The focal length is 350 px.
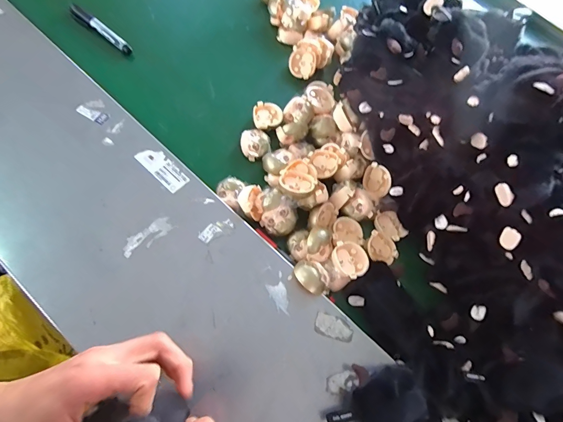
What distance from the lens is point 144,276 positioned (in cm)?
42.0

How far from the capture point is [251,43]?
630 millimetres

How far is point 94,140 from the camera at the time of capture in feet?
1.567

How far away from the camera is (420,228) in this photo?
484 mm

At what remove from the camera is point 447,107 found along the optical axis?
462 mm

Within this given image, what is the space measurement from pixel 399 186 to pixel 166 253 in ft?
1.081

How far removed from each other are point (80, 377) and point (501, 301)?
45.5cm

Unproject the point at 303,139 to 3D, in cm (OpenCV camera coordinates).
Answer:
(3.4, -11.4, 54.6)

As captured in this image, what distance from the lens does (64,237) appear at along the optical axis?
1.412 feet

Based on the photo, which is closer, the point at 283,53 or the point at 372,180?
the point at 372,180

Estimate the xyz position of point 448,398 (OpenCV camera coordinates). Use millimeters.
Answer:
(185, 207, 381)

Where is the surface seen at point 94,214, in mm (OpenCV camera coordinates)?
(-238, 5, 441)

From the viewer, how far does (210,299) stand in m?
0.414

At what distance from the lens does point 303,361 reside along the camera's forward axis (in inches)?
15.97

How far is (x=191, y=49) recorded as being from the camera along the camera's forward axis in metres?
0.607

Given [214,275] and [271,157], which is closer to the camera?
[214,275]

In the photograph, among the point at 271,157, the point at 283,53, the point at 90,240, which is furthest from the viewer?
the point at 283,53

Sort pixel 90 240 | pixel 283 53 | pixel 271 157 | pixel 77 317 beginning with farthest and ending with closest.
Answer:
pixel 283 53, pixel 271 157, pixel 90 240, pixel 77 317

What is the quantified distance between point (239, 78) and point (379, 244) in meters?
0.361

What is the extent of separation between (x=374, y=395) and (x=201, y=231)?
0.277 metres

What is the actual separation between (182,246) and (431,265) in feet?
1.132

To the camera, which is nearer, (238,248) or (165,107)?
(238,248)

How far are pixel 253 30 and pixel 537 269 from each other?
1.924 feet
